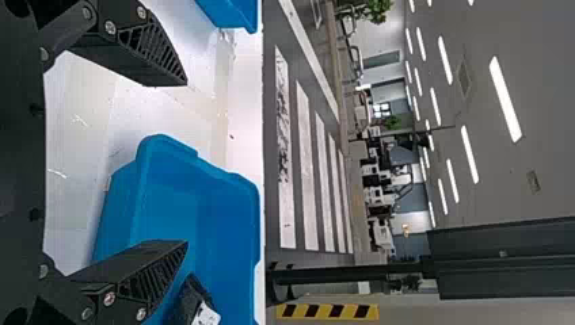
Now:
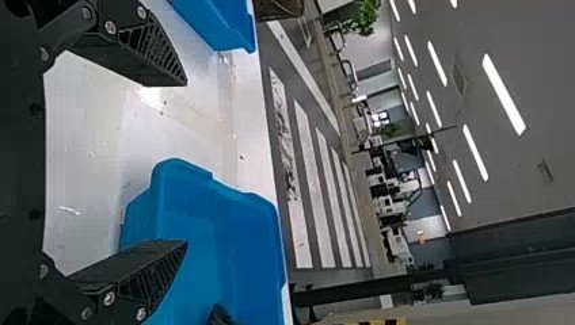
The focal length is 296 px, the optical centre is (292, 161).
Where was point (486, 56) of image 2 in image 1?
[494, 59]
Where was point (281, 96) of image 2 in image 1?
[284, 76]
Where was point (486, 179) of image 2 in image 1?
[476, 181]
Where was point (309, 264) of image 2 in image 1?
[293, 245]
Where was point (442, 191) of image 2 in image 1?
[432, 188]
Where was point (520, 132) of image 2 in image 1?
[515, 139]
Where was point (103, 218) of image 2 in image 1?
[88, 184]
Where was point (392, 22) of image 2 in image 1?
[406, 12]
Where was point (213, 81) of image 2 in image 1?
[211, 59]
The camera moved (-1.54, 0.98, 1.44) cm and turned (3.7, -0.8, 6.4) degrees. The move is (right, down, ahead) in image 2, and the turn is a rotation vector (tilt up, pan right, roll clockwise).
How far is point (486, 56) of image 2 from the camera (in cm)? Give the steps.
Same point in image 1: (494, 59)
Lens distortion: small
With the camera's turn undone = (494, 59) rotated by (-3.7, 0.8, -6.4) degrees = (484, 57)
Disparity in x = 484 - 486 = -2 px, too small to triangulate
Depth ≈ 407.0 cm
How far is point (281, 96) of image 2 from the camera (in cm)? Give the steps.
Same point in image 1: (284, 76)
Lens distortion: small
With the camera's turn undone = (284, 76) rotated by (-3.7, 0.8, -6.4) degrees = (280, 97)
Disparity in x = 280 - 281 = -1 px, too small to triangulate
Depth ≈ 352.3 cm
